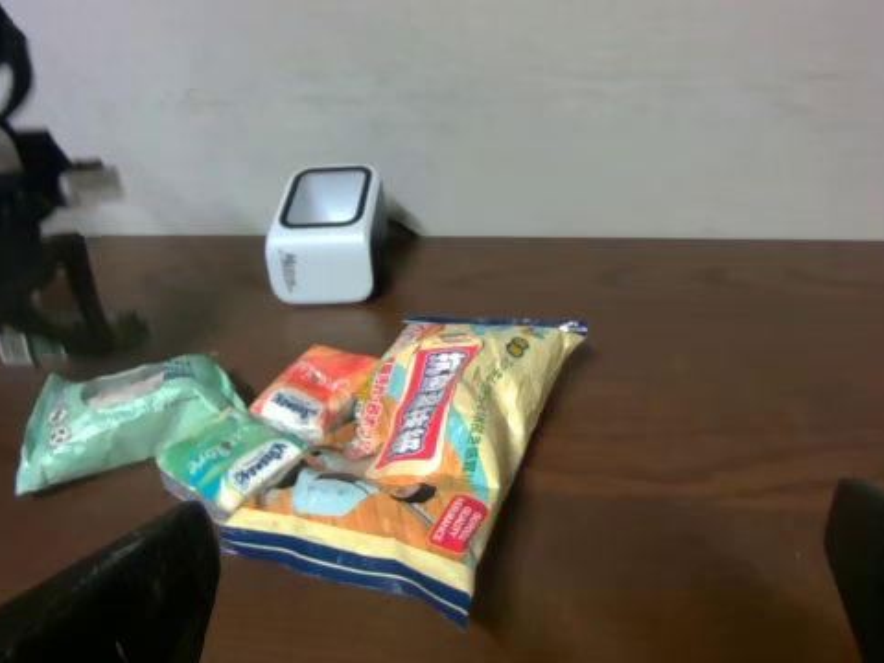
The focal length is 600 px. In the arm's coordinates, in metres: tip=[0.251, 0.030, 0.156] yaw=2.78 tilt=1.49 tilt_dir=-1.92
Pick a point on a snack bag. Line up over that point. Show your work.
Snack bag: at (102, 422)
Spot straight below the gripper: below the picture
Gap right in the picture ≈ -0.238 m
Gap up in the picture ≈ 0.197 m
Picture right, in the arm's axes = (cos(yaw), sin(yaw)) = (cos(2.78), sin(2.78)) = (-0.935, 0.354)
Picture up, in the arm's axes = (-sin(yaw), cos(yaw)) = (-0.354, -0.935)
Move = gap right × picture right + gap up × picture up = -0.238 × (-0.935, 0.354) + 0.197 × (-0.354, -0.935) = (0.153, -0.268) m
Goal = tip + move = (0.251, 0.030) + (0.153, -0.268) = (0.404, -0.238) m
Length of the move = √(0.153² + (-0.268)²) = 0.309 m
Lined up before the move (within 0.02 m)? 0.309 ≥ 0.02, so no
